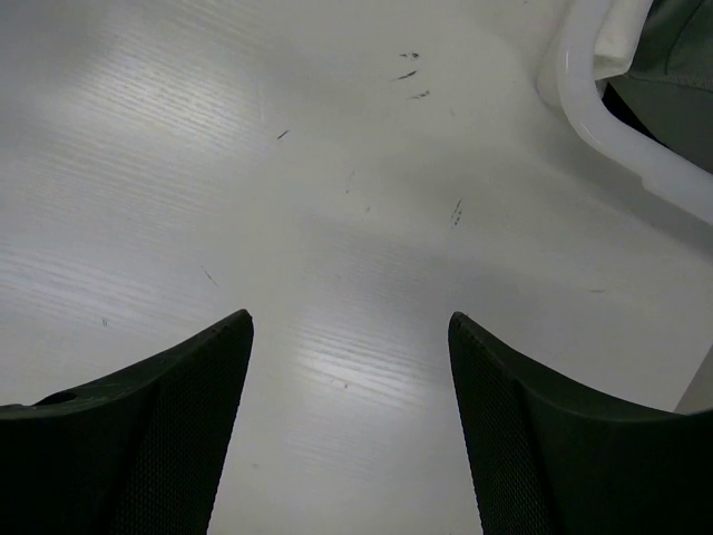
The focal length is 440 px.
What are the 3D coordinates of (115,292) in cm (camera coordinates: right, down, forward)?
(-15.4, 1.7, 26.6)

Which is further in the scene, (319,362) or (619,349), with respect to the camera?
(619,349)

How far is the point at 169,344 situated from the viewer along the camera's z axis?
0.279m

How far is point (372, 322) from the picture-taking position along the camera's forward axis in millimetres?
291

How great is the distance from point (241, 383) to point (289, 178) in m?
0.154

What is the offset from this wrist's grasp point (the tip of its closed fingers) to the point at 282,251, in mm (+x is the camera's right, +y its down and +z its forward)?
(-46, -27, 123)

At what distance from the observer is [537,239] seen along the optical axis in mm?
289

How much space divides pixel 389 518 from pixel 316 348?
157mm

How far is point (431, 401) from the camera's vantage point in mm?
313

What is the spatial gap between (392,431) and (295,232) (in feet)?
0.527

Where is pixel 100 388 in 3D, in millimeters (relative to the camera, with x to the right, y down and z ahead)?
(-50, 23, 82)

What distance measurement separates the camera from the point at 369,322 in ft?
0.955

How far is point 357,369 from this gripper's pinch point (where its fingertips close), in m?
0.159

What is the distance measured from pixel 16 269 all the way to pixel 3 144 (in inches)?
2.81

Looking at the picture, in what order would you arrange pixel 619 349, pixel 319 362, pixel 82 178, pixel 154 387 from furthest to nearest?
pixel 619 349
pixel 319 362
pixel 82 178
pixel 154 387

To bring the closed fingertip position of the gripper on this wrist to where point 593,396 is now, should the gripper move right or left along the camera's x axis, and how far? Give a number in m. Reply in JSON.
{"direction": "right", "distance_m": 0.047}

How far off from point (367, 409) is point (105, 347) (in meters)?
0.176

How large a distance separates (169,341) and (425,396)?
176 millimetres

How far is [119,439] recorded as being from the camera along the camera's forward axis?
0.228 feet

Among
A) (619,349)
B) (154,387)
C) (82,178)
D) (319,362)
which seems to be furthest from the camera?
(619,349)

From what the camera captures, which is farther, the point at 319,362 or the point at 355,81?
the point at 319,362

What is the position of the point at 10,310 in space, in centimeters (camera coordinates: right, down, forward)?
(-21.5, 2.8, 26.1)

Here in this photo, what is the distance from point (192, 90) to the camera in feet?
0.794

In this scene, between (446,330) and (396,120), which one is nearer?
(396,120)

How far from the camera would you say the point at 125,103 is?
23.9 cm

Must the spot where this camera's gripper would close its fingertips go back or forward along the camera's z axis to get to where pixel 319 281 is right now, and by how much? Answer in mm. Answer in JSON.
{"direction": "forward", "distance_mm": 130}

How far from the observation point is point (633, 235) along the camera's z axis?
0.297 metres
